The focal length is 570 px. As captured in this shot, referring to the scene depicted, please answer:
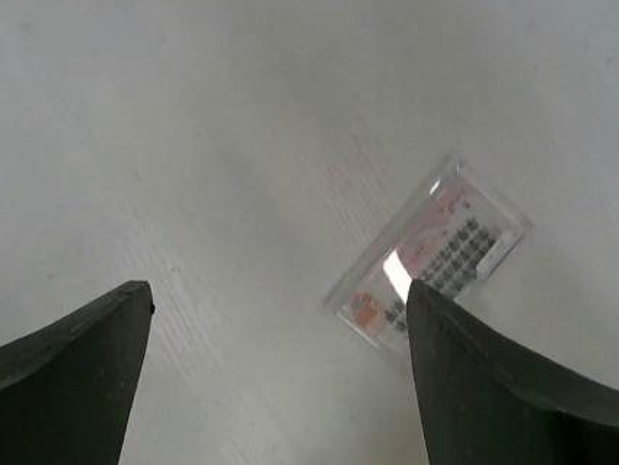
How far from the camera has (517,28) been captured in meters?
0.335

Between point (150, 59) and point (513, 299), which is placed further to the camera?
point (513, 299)

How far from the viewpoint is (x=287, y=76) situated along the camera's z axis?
330 millimetres

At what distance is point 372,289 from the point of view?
342 mm

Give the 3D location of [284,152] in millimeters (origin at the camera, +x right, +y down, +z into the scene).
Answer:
(-15, -47, 333)

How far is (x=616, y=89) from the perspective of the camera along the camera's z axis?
1.118 ft

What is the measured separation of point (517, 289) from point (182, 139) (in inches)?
8.62

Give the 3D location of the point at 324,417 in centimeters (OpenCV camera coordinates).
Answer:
(0.9, 11.2, 34.6)

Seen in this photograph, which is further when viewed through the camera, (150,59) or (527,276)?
(527,276)

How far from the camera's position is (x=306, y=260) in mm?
338

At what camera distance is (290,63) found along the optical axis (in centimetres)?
33.0

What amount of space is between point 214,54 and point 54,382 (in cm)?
26.7

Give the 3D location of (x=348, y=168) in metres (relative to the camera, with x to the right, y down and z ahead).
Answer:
(0.023, -0.038, 0.336)

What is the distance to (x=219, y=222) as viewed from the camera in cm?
33.4

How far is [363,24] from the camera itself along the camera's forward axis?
33.0 cm

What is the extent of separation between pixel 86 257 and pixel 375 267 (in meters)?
0.170

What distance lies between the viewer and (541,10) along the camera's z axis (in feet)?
1.099

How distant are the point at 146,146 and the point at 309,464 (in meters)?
0.214

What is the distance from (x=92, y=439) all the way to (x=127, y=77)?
259 millimetres

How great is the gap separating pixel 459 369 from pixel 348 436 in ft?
0.868
